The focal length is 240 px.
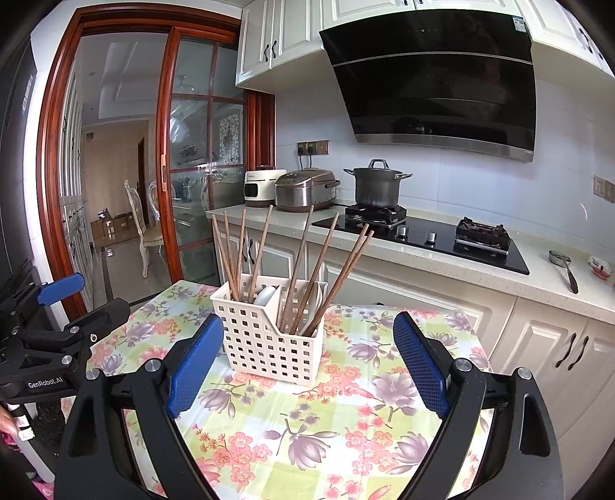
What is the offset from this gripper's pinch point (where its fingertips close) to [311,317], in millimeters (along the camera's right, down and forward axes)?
(3, 53, 198)

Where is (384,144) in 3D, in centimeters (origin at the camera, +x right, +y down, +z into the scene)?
(40.3, -58.7, 112.9)

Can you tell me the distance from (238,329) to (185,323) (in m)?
0.240

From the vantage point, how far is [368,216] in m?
0.931

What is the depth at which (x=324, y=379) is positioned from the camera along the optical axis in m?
0.344

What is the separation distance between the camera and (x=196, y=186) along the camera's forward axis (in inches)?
55.23

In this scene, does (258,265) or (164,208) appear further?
(164,208)

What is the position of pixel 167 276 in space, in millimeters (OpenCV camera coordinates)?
(-1604, 248, 2350)

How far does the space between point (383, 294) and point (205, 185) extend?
1325 millimetres

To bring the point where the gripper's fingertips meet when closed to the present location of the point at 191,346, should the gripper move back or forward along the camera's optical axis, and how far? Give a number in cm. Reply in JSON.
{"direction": "back", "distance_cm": 3.8}

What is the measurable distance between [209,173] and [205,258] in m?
0.603

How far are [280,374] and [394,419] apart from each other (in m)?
0.184

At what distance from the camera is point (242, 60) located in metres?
1.122

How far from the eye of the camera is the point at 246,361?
0.334m

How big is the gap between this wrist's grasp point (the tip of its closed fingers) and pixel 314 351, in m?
0.193

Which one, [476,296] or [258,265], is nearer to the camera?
[258,265]

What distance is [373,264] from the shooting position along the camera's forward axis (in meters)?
0.733

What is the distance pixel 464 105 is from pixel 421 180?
463 mm

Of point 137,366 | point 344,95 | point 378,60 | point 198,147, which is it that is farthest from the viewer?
point 198,147

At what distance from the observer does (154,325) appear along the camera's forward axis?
0.444 meters

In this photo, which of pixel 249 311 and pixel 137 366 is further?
pixel 137 366

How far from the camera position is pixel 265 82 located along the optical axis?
1.227 metres

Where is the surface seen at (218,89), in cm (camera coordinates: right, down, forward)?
(-62.7, -114.9, 128.0)

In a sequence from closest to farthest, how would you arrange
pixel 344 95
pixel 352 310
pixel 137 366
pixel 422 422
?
1. pixel 422 422
2. pixel 137 366
3. pixel 352 310
4. pixel 344 95

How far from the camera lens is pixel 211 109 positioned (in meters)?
1.300

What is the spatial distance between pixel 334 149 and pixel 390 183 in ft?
2.010

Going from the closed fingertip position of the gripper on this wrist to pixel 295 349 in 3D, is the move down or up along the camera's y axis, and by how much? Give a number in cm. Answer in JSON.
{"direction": "down", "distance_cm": 8.9}
